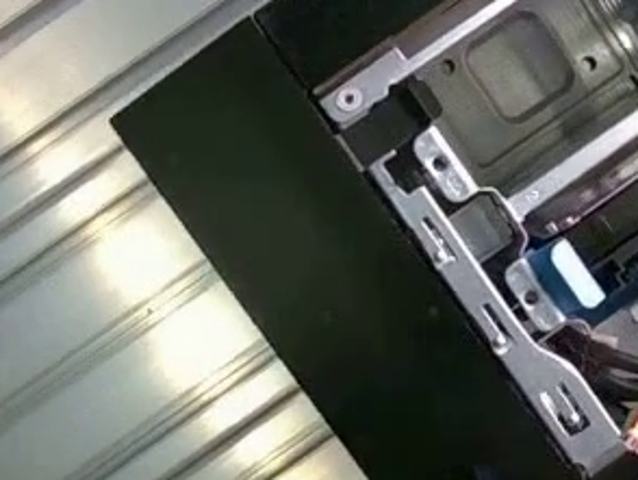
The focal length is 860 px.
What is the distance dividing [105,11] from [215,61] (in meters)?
0.197

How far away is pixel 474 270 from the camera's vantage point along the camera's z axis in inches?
7.02

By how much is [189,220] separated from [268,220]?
0.051 ft

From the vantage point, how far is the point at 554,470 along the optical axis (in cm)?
17.5

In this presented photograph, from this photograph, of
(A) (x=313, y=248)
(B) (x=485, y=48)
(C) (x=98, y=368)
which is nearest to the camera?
(A) (x=313, y=248)

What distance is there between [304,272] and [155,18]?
0.683 ft

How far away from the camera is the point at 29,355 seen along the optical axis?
14.28 inches

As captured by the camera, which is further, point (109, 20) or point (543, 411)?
point (109, 20)

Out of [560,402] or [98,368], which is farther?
[98,368]

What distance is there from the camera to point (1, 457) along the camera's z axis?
36.5cm

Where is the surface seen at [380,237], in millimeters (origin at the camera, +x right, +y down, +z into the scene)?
(13, 0, 174)

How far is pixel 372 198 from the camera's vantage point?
6.84 inches

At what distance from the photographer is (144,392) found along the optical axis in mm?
360

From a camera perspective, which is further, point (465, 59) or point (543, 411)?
point (465, 59)

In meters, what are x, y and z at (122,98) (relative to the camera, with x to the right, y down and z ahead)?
(-0.077, -0.056, 0.354)

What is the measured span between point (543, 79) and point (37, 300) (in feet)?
0.727

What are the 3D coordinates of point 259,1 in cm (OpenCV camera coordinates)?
(-2.3, -9.5, 34.7)

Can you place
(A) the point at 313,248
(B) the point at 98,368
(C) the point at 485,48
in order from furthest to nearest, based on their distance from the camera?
(B) the point at 98,368
(C) the point at 485,48
(A) the point at 313,248

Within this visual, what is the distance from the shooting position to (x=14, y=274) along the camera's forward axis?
0.362m

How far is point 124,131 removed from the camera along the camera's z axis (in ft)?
0.579

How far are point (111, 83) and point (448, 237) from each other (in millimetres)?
216

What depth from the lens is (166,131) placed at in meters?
0.176

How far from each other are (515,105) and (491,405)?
191mm
